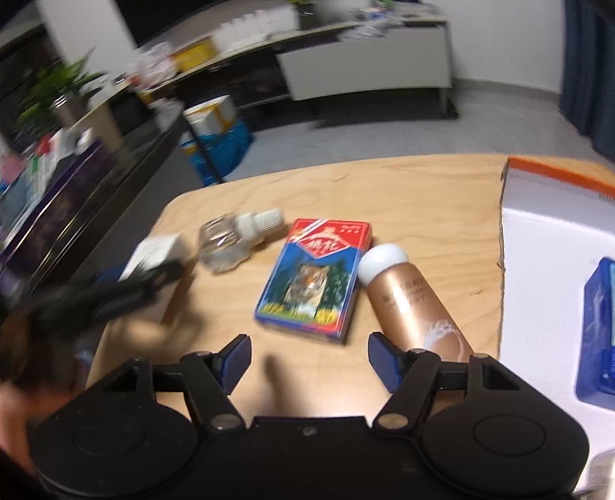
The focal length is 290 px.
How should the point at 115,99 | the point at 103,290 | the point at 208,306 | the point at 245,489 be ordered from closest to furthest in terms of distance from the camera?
the point at 245,489
the point at 103,290
the point at 208,306
the point at 115,99

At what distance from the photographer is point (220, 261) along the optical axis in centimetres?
22.5

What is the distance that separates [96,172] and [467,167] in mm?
484

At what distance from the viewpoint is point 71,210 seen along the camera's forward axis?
0.290 meters

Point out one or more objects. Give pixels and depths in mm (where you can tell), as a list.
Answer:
- card pack (313,275): 184 mm
- box (157,250): 218 mm
- gold tube (415,303): 145 mm
- blue pack (599,330)

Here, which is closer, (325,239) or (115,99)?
(325,239)

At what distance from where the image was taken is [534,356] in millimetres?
126

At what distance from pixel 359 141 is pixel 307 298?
1008 millimetres

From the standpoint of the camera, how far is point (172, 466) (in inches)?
1.54

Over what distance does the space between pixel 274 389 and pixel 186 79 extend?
1.413 m

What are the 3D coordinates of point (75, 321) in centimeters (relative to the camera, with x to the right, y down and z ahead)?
(-13.2, 2.8, 11.9)

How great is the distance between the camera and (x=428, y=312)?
0.141 m

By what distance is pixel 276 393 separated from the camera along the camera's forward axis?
0.164 m

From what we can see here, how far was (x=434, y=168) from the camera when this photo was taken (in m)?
0.242

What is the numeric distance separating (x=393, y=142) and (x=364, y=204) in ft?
2.895

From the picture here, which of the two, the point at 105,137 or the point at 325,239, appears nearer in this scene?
the point at 325,239

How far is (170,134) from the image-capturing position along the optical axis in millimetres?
395

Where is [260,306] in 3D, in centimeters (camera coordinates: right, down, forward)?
(-3.2, 2.3, 18.0)
